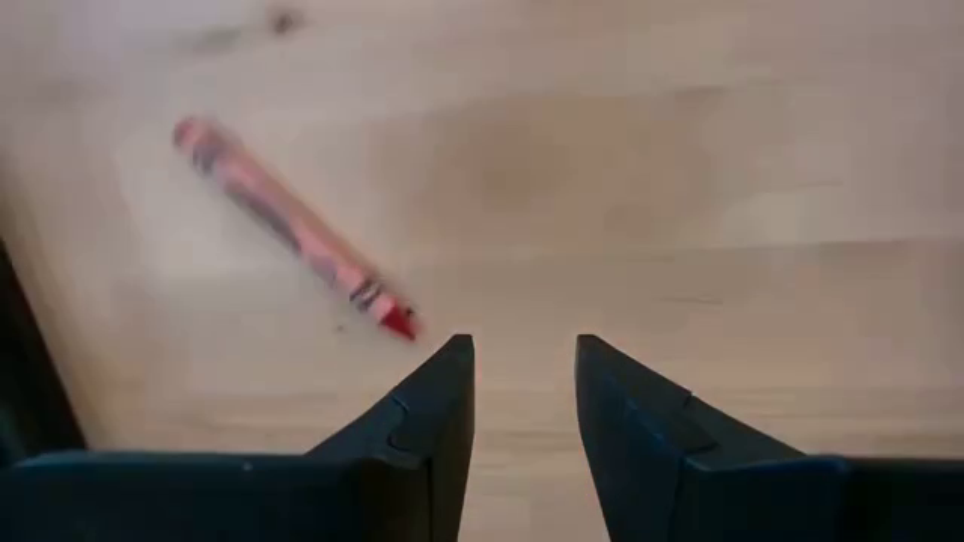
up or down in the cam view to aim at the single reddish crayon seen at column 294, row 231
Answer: up
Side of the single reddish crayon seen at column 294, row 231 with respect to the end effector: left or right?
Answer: left
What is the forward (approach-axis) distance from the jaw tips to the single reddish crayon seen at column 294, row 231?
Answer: ~5.1 cm
